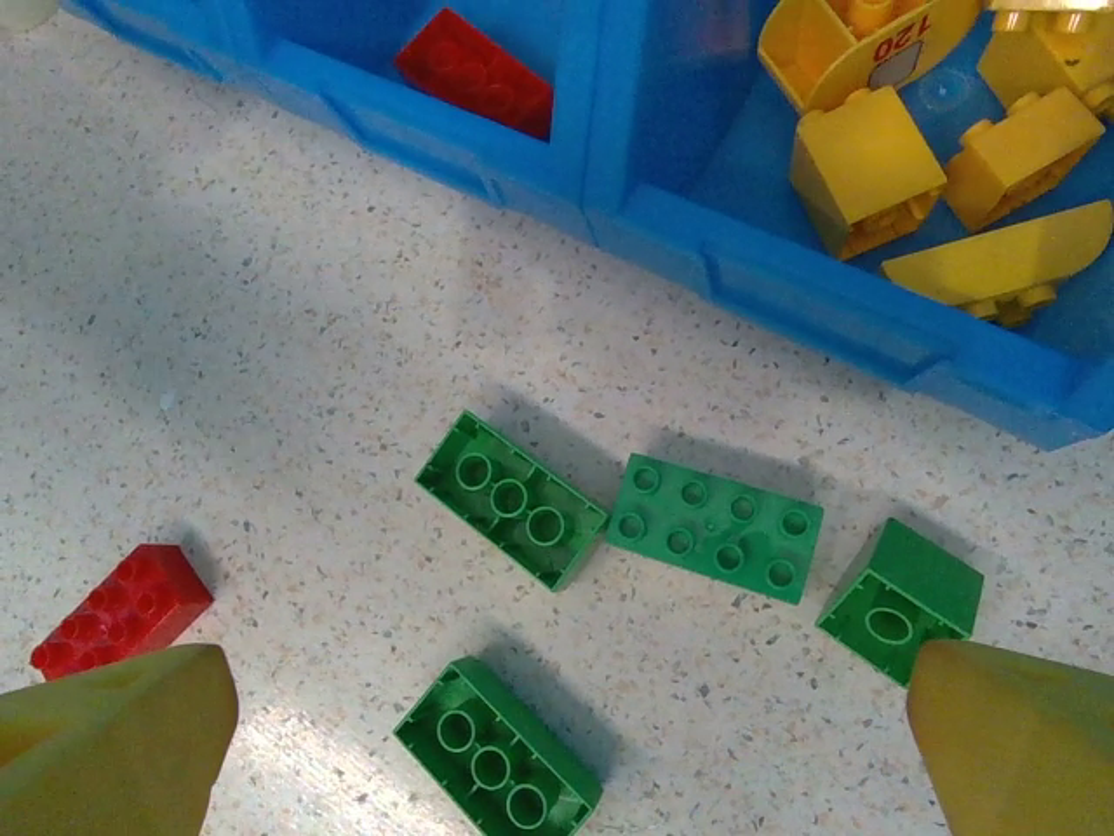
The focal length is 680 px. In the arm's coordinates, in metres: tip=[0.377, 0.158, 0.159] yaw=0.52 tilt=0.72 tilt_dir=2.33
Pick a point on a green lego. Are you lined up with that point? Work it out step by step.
Green lego: pixel (914, 593)
Going straight down, the gripper lands at: (658, 624)
Error right in the image ~ 0.074 m
Error up in the image ~ 0.009 m
Image right, in the arm's axes = (cos(yaw), sin(yaw)) = (cos(0.52), sin(0.52)) = (0.868, 0.497)
Image up, in the arm's axes = (-sin(yaw), cos(yaw)) = (-0.497, 0.868)
Move = error right * image right + error up * image up = 0.074 * (0.868, 0.497) + 0.009 * (-0.497, 0.868) = (0.060, 0.045) m
Goal = tip + move = (0.377, 0.158) + (0.060, 0.045) = (0.437, 0.203) m
Length of the move = sqrt(0.060**2 + 0.045**2) = 0.075 m
Lined up (within 0.02 m)? 0.075 >= 0.02, so no
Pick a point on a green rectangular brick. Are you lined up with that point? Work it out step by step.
Green rectangular brick: pixel (484, 748)
Going straight down, the gripper lands at: (658, 624)
Error right in the image ~ -0.055 m
Error up in the image ~ -0.038 m
Image right, in the arm's axes = (cos(yaw), sin(yaw)) = (cos(0.52), sin(0.52)) = (0.868, 0.497)
Image up, in the arm's axes = (-sin(yaw), cos(yaw)) = (-0.497, 0.868)
Move = error right * image right + error up * image up = -0.055 * (0.868, 0.497) + (-0.038) * (-0.497, 0.868) = (-0.029, -0.060) m
Goal = tip + move = (0.377, 0.158) + (-0.029, -0.060) = (0.348, 0.098) m
Length of the move = sqrt((-0.029)**2 + (-0.060)**2) = 0.067 m
Lined up (within 0.02 m)? 0.067 >= 0.02, so no
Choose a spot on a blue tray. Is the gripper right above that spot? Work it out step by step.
Blue tray: pixel (664, 166)
Going straight down, the gripper lands at: (658, 624)
Error right in the image ~ 0.013 m
Error up in the image ~ 0.143 m
Image right, in the arm's axes = (cos(yaw), sin(yaw)) = (cos(0.52), sin(0.52)) = (0.868, 0.497)
Image up, in the arm's axes = (-sin(yaw), cos(yaw)) = (-0.497, 0.868)
Move = error right * image right + error up * image up = 0.013 * (0.868, 0.497) + 0.143 * (-0.497, 0.868) = (-0.060, 0.131) m
Goal = tip + move = (0.377, 0.158) + (-0.060, 0.131) = (0.317, 0.289) m
Length of the move = sqrt((-0.060)**2 + 0.131**2) = 0.144 m
Lined up (within 0.02 m)? 0.144 >= 0.02, so no
